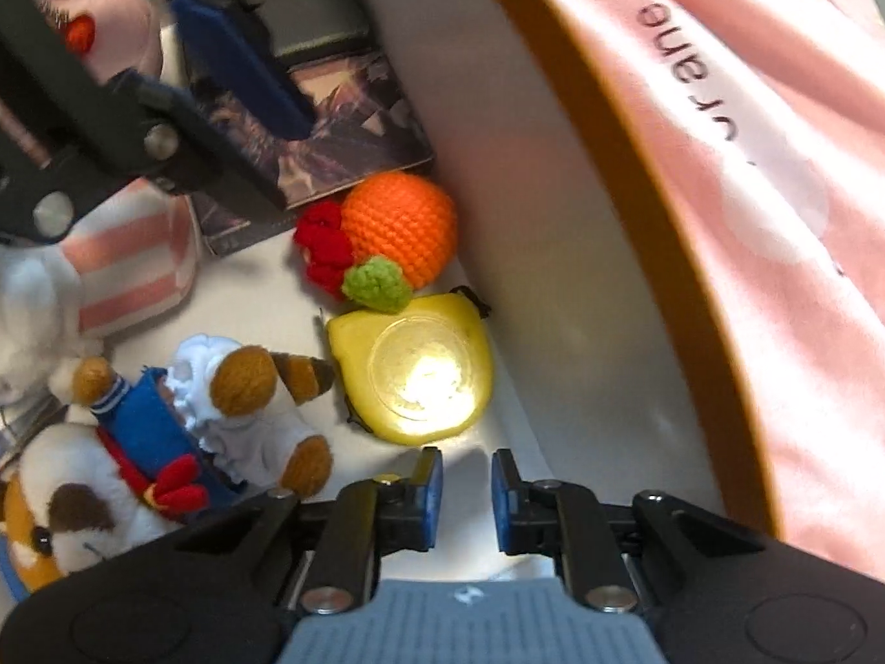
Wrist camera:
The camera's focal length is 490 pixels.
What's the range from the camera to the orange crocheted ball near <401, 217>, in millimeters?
Its depth is about 173 millimeters.

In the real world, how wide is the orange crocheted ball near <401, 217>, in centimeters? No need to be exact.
Just about 5 centimeters.

